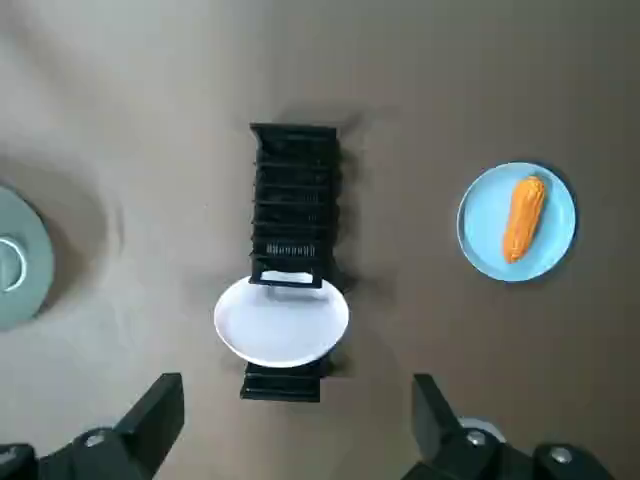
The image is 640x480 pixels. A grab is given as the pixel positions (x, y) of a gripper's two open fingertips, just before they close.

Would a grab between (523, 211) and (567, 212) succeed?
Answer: No

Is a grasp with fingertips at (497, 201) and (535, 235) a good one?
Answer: Yes

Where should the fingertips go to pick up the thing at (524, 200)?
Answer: [[496, 211], [539, 220]]

